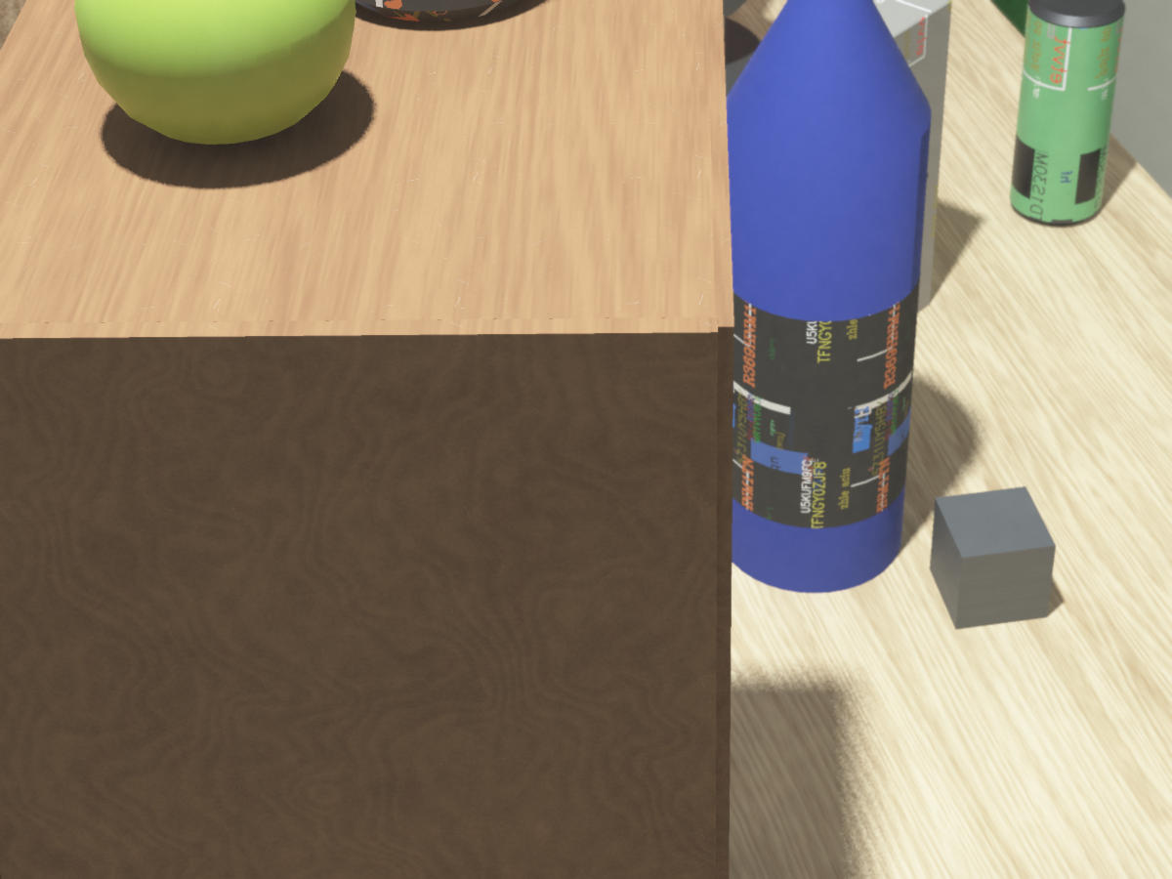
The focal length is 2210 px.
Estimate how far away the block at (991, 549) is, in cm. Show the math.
Physical size ≈ 6.1 cm
Opposite edges: (984, 491), (1001, 623)
Size in the image = √((1001 - 984)² + (623 - 491)²) = 133 px
Depth = focal length × physical size / size in the image = 2210 × 6.1 / 133 = 101.4 cm
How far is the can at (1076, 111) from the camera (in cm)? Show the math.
Physical size ≈ 5.2 cm
Opposite edges: (1019, 106), (1112, 115)
Size in the image = √((1112 - 1019)² + (115 - 106)²) = 93 px
Depth = focal length × physical size / size in the image = 2210 × 5.2 / 93 = 123.6 cm
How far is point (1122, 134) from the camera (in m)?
2.394
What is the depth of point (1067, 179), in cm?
126.2
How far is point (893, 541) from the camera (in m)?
1.045
